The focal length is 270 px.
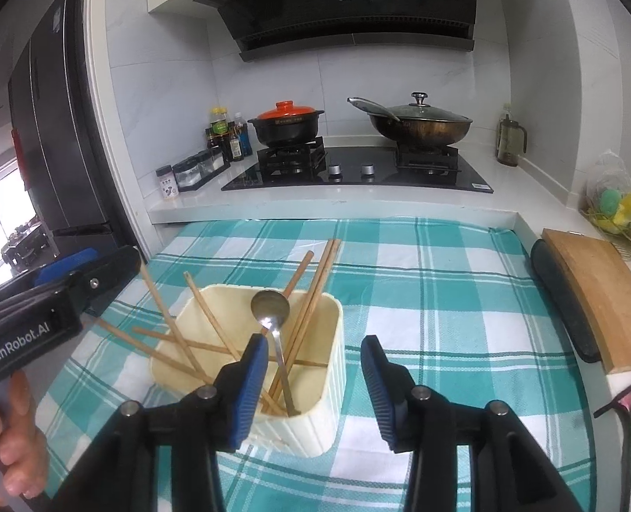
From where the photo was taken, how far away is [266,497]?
184mm

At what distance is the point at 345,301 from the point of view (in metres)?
0.407

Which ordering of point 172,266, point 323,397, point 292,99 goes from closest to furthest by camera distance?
point 323,397
point 172,266
point 292,99

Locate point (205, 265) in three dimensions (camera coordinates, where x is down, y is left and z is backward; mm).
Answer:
(18, 231, -535)

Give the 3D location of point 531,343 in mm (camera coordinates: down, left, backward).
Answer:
(120, -311, -280)

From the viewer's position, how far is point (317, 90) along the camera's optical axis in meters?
0.941

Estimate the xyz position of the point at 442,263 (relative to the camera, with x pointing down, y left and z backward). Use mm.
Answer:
(11, -230, -451)

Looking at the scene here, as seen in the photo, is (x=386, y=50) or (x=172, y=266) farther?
(x=386, y=50)

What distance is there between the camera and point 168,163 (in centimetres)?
80.3

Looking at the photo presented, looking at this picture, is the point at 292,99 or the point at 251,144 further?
the point at 251,144

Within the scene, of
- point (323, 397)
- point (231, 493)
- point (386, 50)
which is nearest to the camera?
point (323, 397)

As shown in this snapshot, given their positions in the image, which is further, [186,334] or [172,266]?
[172,266]

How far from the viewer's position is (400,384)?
3.22 inches

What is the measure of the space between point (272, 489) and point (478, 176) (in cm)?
82.3

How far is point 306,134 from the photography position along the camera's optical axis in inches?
30.90

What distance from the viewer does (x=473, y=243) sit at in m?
0.486

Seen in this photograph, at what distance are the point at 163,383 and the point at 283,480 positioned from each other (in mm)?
155

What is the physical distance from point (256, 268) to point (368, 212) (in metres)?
0.273

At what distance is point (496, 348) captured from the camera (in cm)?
29.0

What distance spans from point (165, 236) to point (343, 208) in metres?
0.594

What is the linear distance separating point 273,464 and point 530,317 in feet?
1.363

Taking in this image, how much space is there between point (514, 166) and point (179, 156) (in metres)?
1.228

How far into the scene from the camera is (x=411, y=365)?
29.9 centimetres
